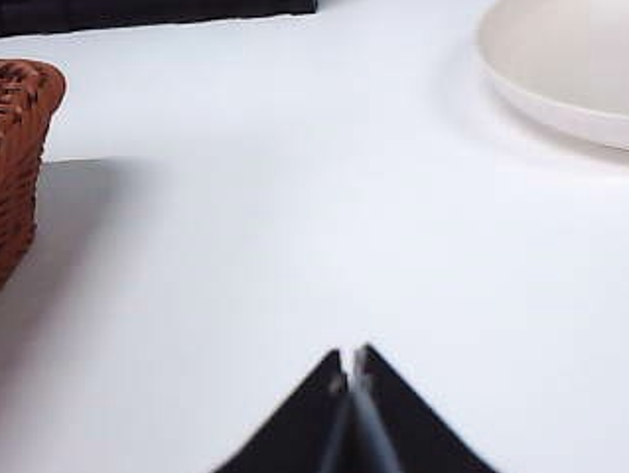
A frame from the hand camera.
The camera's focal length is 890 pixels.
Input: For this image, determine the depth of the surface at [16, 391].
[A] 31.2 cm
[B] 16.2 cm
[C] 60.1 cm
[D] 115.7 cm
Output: A
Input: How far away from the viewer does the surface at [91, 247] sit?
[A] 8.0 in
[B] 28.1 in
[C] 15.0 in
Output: C
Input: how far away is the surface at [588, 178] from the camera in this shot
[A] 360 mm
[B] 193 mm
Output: A
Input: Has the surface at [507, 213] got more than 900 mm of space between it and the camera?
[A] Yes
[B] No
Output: B
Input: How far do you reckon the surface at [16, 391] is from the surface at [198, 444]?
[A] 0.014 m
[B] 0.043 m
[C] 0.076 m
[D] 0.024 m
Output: C
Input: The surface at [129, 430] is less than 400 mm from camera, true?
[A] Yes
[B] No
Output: A
